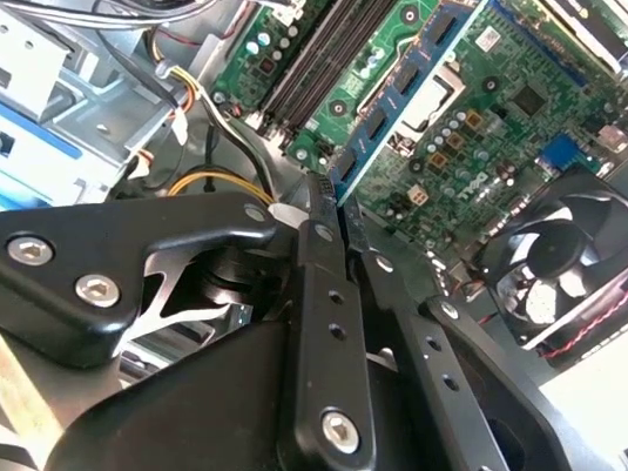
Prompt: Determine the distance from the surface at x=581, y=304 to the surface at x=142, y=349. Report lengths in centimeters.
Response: Approx. 23.1 centimetres

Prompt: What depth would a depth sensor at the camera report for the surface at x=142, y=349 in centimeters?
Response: Approx. 24.6 centimetres

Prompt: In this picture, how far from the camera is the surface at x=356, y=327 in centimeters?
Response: Approx. 9.1 centimetres

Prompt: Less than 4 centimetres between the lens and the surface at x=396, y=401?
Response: No

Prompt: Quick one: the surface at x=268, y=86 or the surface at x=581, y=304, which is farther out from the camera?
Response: The surface at x=268, y=86

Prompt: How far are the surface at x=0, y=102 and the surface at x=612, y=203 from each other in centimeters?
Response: Approx. 30.8 centimetres

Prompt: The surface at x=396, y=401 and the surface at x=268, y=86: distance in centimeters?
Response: Approx. 27.7 centimetres

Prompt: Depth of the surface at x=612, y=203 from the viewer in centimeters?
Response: Approx. 26.7 centimetres

